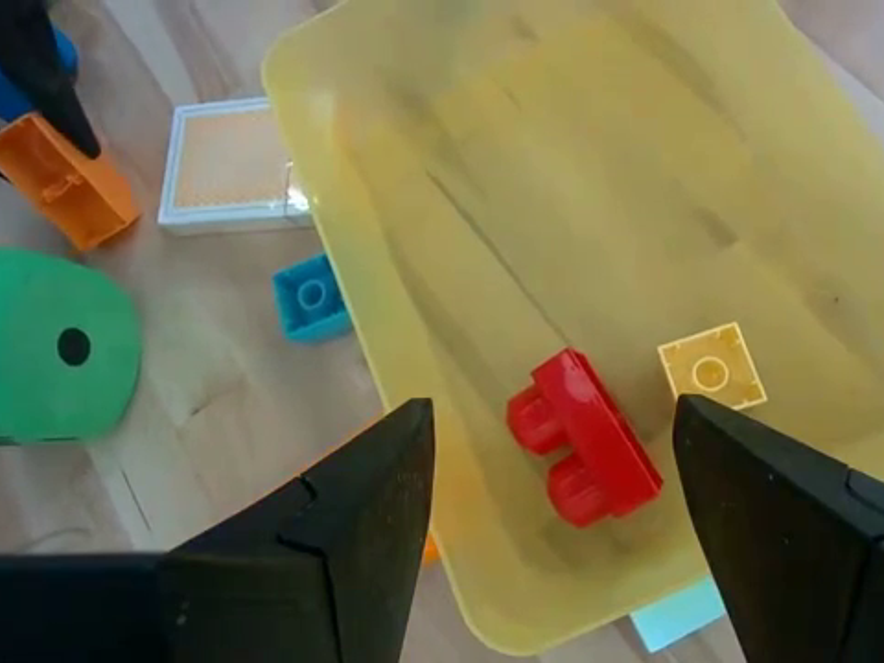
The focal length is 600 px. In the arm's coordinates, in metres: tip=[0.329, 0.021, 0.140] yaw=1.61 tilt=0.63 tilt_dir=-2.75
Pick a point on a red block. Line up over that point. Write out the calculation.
Red block: at (606, 479)
Spot straight below the gripper: (618, 450)
Gap right in the image ≈ -0.004 m
Gap up in the image ≈ -0.011 m
Image right, in the arm's axes = (cos(yaw), sin(yaw)) = (cos(1.61), sin(1.61)) = (-0.039, 0.999)
Image up, in the arm's axes = (-sin(yaw), cos(yaw)) = (-0.999, -0.039)
Move = gap right × image right + gap up × image up = -0.004 × (-0.039, 0.999) + (-0.011) × (-0.999, -0.039) = (0.011, -0.004) m
Target = tip + move = (0.329, 0.021) + (0.011, -0.004) = (0.340, 0.017) m
Distance to move = √(0.011² + (-0.004)²) = 0.012 m
Lined up to begin with (within 0.02 m)? 0.012 < 0.02, so yes
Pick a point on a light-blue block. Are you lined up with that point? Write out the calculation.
Light-blue block: at (691, 608)
Spot straight below the gripper: (618, 450)
Gap right in the image ≈ 0.023 m
Gap up in the image ≈ -0.054 m
Image right, in the arm's axes = (cos(yaw), sin(yaw)) = (cos(1.61), sin(1.61)) = (-0.039, 0.999)
Image up, in the arm's axes = (-sin(yaw), cos(yaw)) = (-0.999, -0.039)
Move = gap right × image right + gap up × image up = 0.023 × (-0.039, 0.999) + (-0.054) × (-0.999, -0.039) = (0.053, 0.025) m
Target = tip + move = (0.329, 0.021) + (0.053, 0.025) = (0.382, 0.046) m
Distance to move = √(0.053² + 0.025²) = 0.059 m
Lined up (within 0.02 m)? 0.059 ≥ 0.02, so no
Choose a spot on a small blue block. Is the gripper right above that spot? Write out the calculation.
Small blue block: at (312, 306)
Spot straight below the gripper: (618, 450)
Gap right in the image ≈ -0.135 m
Gap up in the image ≈ 0.065 m
Image right, in the arm's axes = (cos(yaw), sin(yaw)) = (cos(1.61), sin(1.61)) = (-0.039, 0.999)
Image up, in the arm's axes = (-sin(yaw), cos(yaw)) = (-0.999, -0.039)
Move = gap right × image right + gap up × image up = -0.135 × (-0.039, 0.999) + 0.065 × (-0.999, -0.039) = (-0.060, -0.137) m
Target = tip + move = (0.329, 0.021) + (-0.060, -0.137) = (0.269, -0.116) m
Distance to move = √((-0.060)² + (-0.137)²) = 0.150 m
Lined up (within 0.02 m)? 0.150 ≥ 0.02, so no
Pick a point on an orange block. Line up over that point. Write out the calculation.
Orange block: at (74, 185)
Spot straight below the gripper: (618, 450)
Gap right in the image ≈ -0.260 m
Gap up in the image ≈ 0.131 m
Image right, in the arm's axes = (cos(yaw), sin(yaw)) = (cos(1.61), sin(1.61)) = (-0.039, 0.999)
Image up, in the arm's axes = (-sin(yaw), cos(yaw)) = (-0.999, -0.039)
Move = gap right × image right + gap up × image up = -0.260 × (-0.039, 0.999) + 0.131 × (-0.999, -0.039) = (-0.121, -0.265) m
Target = tip + move = (0.329, 0.021) + (-0.121, -0.265) = (0.208, -0.244) m
Distance to move = √((-0.121)² + (-0.265)²) = 0.291 m
Lined up to begin with (within 0.02 m)? 0.291 ≥ 0.02, so no
